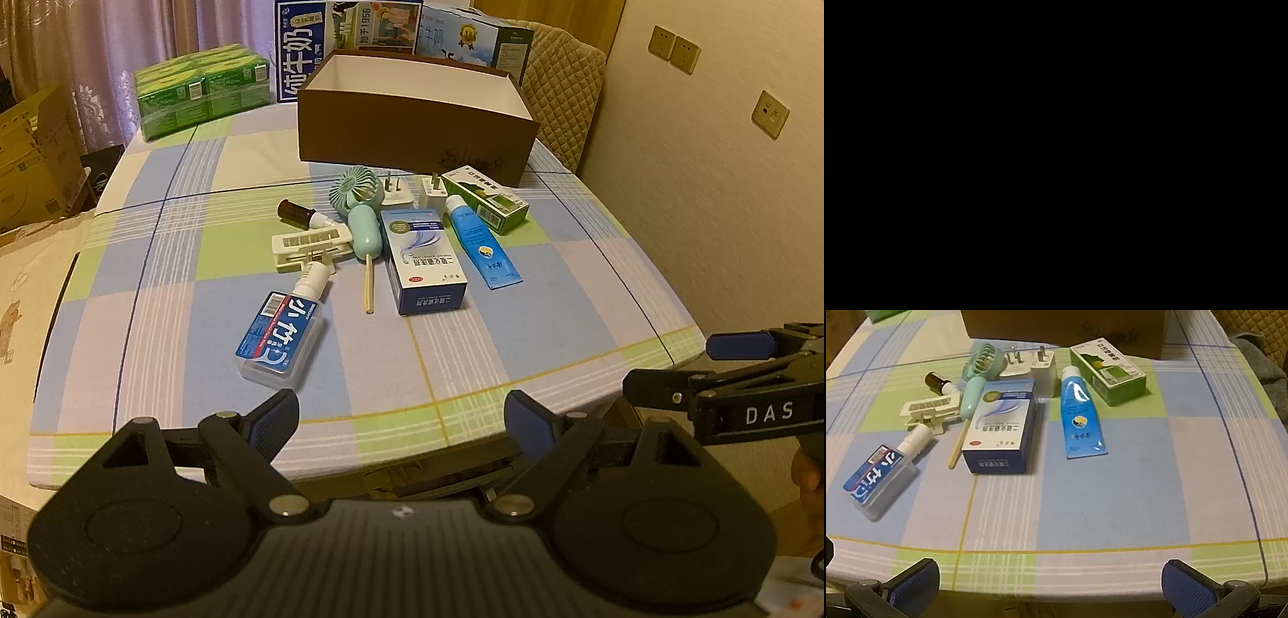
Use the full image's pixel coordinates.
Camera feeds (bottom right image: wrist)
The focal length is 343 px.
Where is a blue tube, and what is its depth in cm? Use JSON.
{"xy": [1079, 414], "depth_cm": 40.8}
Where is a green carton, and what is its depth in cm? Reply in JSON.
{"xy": [1106, 371], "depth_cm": 42.1}
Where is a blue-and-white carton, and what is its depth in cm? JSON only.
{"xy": [1001, 431], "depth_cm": 36.0}
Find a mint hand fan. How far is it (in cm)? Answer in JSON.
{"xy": [979, 370], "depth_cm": 43.7}
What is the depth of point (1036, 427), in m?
0.415
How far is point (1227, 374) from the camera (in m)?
0.444
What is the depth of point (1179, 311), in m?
0.565
